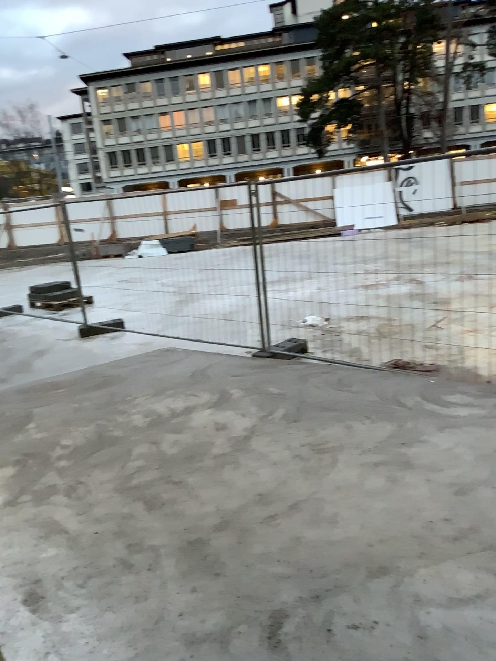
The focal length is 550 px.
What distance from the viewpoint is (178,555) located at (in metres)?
2.37

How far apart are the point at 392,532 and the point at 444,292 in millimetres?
2501

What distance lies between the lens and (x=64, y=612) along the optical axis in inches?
82.0

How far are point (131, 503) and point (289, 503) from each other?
0.85 metres

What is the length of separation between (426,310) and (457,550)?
263cm

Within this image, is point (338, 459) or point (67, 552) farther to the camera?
point (338, 459)

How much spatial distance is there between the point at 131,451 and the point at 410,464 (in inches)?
70.8

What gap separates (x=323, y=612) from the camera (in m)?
1.92

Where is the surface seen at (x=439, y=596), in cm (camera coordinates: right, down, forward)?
(68, 96, 193)

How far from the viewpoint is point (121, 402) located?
4.80 m

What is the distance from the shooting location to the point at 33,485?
3330mm

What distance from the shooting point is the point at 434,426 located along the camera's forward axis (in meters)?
3.49

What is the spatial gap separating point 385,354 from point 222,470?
227 cm

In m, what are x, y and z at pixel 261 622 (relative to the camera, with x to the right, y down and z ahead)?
(0.05, 1.04, 1.91)

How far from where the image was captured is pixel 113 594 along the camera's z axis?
7.06 feet

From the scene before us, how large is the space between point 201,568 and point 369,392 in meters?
2.41

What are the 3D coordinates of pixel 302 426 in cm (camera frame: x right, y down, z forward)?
(38, 71, 378)

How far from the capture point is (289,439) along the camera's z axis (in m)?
3.57

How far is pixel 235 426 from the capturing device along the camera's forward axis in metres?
3.93
